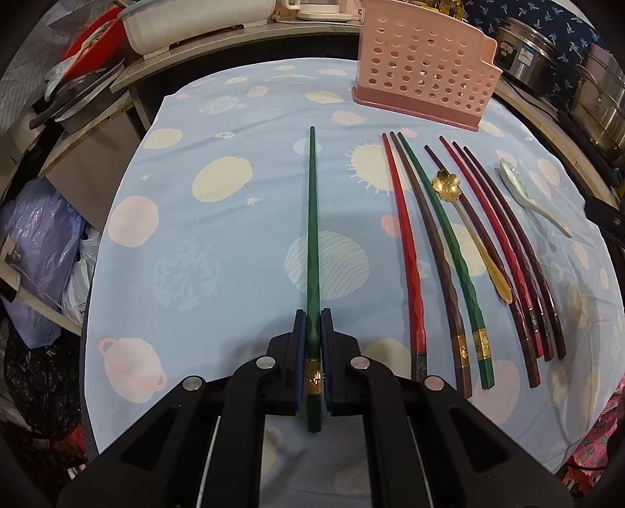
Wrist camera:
Input: Say the depth of the spot at <475, 340>.
Output: 11.8 centimeters
Input: what is distance of the spot at <353, 339> to the camera
Output: 9.8 centimeters
Input: Checking: how far is the spot at <267, 141> from my camera right now?
Output: 20.4 centimeters
Input: Is the spot at <429, 251> out past 40 centimeters from the camera?
Output: no
Input: In this picture, how far from the camera is the spot at <308, 159>?
Output: 19.1 centimeters
Input: is the camera less than 3 centimeters away from the spot at <358, 364>
Output: no
Input: Give me the range from the camera to the spot at <496, 286>.
Output: 13.5 centimeters
Input: Work out how far the spot at <358, 364> is from the spot at <353, 339>.
Output: 2.0 centimeters
